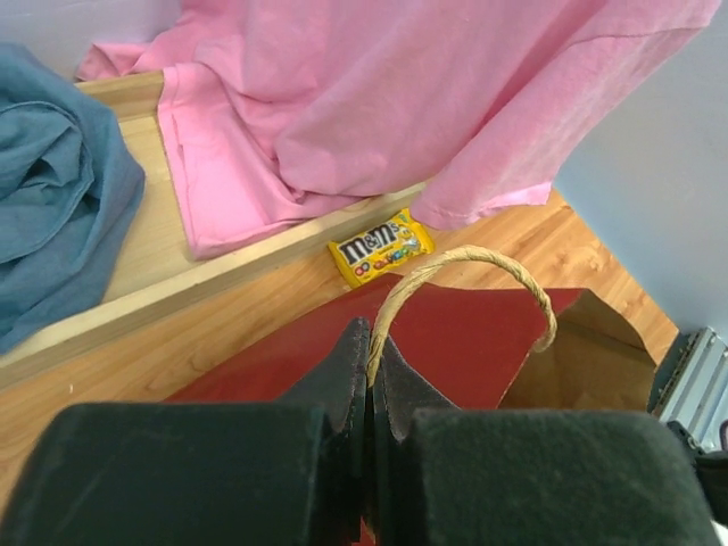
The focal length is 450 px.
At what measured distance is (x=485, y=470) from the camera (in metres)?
0.031

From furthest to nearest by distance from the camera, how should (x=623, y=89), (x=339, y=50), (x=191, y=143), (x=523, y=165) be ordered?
(x=191, y=143)
(x=339, y=50)
(x=523, y=165)
(x=623, y=89)

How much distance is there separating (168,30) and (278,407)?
0.589m

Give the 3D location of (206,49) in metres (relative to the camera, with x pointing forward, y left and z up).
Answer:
(0.483, 0.181, 0.250)

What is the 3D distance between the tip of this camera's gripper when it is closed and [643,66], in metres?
0.253

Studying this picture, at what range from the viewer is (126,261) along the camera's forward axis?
0.417 m

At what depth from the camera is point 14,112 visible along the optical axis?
12.53 inches

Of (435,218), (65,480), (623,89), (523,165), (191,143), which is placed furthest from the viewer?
(191,143)

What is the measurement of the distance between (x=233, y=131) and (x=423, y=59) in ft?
0.818

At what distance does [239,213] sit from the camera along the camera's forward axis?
472 millimetres

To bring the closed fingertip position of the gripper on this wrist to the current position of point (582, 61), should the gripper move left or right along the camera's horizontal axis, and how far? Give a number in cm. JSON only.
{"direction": "right", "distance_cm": 12.8}

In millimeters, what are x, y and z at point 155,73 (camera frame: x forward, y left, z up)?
(459, 226, 213)

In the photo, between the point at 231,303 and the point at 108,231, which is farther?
the point at 231,303

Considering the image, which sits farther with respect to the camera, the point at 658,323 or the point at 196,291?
the point at 658,323

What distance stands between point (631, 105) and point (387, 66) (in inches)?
18.22

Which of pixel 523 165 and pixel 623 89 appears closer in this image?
pixel 623 89

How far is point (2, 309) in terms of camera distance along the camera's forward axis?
1.071 feet

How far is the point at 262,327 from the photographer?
0.445 meters

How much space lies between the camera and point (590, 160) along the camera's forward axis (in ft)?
2.333

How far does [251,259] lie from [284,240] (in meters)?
0.040

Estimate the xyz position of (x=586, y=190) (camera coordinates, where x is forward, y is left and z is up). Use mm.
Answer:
(740, -361, 145)

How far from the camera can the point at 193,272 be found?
0.388 m

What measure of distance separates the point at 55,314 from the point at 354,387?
1.166 feet

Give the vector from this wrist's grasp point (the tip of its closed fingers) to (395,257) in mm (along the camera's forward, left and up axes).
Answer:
(371, -29, 41)

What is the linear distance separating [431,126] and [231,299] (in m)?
0.253

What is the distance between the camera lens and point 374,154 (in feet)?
1.441

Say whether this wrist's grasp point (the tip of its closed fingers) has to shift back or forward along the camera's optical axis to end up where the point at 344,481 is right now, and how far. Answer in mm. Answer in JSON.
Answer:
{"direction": "back", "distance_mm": 96}
